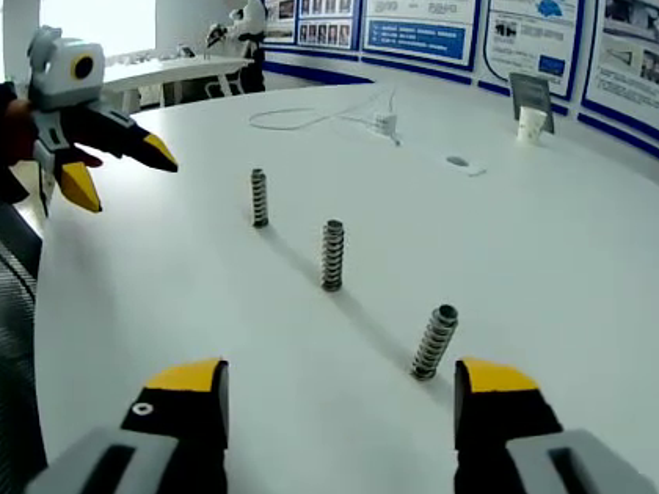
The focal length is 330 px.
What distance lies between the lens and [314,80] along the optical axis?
336.7 centimetres

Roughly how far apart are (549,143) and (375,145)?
0.537 m

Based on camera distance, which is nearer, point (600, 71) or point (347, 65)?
point (600, 71)

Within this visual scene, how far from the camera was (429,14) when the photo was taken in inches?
77.64

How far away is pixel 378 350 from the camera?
21.3 centimetres

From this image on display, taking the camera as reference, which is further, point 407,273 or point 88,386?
point 407,273

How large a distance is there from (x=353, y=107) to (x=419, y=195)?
1.589 ft

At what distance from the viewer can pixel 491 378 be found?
8.5 cm

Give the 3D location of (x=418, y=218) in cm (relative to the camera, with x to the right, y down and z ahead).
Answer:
(9.7, -3.0, 35.4)

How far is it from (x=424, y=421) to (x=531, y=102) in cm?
137.5

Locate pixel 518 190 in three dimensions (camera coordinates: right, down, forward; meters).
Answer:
(0.283, -0.079, 0.433)

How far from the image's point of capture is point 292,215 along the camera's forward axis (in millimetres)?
347

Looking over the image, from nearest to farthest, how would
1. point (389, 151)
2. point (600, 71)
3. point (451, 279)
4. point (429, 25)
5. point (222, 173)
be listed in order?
1. point (451, 279)
2. point (222, 173)
3. point (389, 151)
4. point (600, 71)
5. point (429, 25)

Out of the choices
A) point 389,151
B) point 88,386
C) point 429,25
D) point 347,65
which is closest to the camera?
point 88,386

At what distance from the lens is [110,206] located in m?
0.341

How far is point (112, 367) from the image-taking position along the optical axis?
177 millimetres

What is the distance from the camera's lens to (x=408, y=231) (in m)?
0.333

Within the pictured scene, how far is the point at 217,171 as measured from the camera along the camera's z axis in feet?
1.416

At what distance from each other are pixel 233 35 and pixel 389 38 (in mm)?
1309

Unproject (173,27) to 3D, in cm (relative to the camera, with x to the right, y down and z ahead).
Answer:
(-218.5, -290.0, 339.6)

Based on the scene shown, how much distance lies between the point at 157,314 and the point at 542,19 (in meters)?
2.316

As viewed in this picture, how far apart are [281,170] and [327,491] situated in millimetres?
390

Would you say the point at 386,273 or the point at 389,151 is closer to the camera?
the point at 386,273
